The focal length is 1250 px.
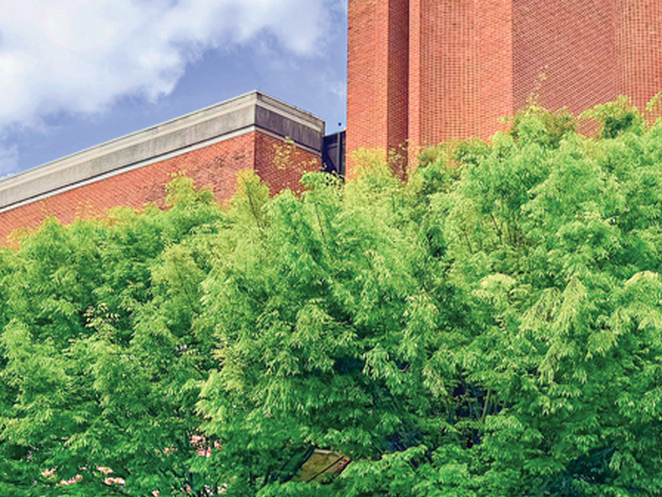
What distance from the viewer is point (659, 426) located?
15680 mm

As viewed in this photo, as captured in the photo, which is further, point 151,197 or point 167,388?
point 151,197

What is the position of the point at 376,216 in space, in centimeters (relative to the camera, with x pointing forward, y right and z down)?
(1684, 62, -43)

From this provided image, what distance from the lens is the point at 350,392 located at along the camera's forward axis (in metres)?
16.6

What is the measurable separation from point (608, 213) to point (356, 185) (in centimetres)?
479

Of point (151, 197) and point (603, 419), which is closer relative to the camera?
point (603, 419)

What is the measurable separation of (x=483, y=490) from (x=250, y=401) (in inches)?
131

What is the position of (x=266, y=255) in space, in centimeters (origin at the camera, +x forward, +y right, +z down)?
(1733, -85, 9)

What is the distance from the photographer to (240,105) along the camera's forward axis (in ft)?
102

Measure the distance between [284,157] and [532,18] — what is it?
681 centimetres

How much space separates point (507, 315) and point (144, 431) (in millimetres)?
6504

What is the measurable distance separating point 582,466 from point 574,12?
1589 centimetres

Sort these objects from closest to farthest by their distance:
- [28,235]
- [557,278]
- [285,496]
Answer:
[557,278], [285,496], [28,235]

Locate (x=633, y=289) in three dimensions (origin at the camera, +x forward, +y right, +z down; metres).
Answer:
(14.08, 3.48, 0.47)

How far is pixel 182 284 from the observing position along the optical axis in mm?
19839

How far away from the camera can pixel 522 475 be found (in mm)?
16448

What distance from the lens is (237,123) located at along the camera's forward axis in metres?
31.0

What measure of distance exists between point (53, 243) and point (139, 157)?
12.9 meters

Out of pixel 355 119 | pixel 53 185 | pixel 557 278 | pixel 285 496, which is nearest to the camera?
pixel 557 278

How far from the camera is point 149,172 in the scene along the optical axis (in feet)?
112

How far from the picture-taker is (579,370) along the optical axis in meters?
14.6

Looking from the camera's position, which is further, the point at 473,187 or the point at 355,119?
the point at 355,119

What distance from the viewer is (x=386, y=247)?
642 inches
